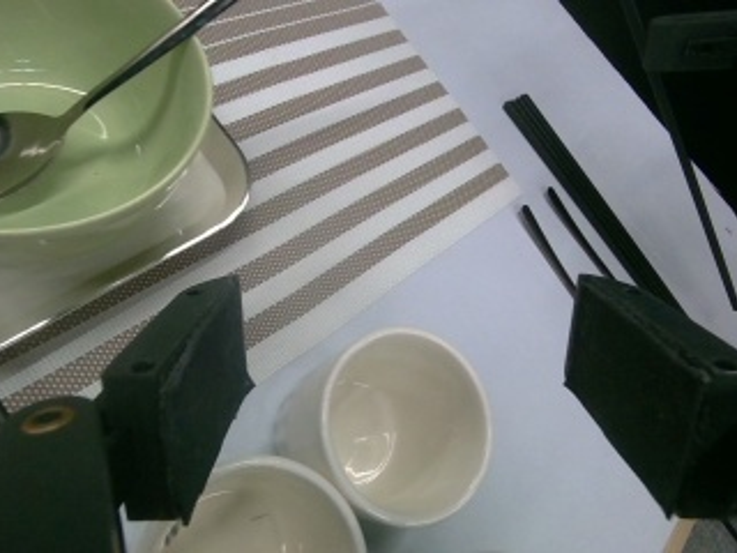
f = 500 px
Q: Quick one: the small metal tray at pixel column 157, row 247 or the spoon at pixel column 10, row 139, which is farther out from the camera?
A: The small metal tray
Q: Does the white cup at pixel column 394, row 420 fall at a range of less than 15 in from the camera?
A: Yes
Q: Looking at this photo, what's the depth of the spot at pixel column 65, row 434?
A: 6.2 cm
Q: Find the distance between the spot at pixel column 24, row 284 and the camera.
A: 18.5 cm
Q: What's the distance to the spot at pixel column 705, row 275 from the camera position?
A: 37.7 cm
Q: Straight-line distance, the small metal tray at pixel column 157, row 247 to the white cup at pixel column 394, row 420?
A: 12.6 cm
